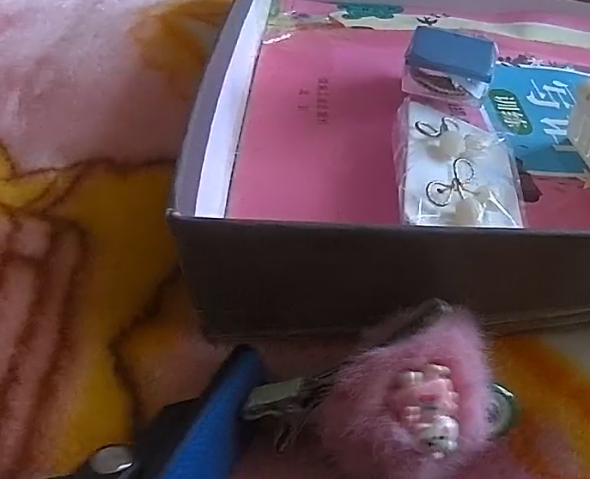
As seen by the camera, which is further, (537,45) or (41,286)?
(537,45)

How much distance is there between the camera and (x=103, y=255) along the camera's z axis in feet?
0.471

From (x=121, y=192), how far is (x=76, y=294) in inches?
1.70

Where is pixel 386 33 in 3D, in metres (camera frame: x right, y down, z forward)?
(0.042, -0.102, 0.247)

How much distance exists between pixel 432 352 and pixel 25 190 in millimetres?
143

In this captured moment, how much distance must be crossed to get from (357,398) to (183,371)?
0.047 meters

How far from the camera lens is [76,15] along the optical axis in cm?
27.2

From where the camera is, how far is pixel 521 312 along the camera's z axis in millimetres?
118

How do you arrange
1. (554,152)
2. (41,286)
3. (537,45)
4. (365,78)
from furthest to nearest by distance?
(537,45) → (365,78) → (554,152) → (41,286)

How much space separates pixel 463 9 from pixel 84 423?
0.279 metres

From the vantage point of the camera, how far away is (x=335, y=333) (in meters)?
0.124

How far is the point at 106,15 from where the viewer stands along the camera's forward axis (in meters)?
0.267

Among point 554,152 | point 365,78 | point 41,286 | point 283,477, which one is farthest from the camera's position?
point 365,78

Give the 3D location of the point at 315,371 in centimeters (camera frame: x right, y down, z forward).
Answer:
(0.4, 3.1, 12.2)

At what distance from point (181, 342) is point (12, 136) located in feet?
0.424

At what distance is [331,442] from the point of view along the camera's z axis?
95 mm

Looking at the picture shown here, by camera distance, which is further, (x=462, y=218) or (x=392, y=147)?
(x=392, y=147)

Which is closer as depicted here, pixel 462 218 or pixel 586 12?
pixel 462 218

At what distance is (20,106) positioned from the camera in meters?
0.208

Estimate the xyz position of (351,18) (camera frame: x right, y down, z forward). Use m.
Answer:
(0.026, -0.116, 0.263)

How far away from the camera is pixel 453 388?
0.296 ft

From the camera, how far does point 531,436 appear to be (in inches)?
4.27

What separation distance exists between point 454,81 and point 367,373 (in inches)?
4.72
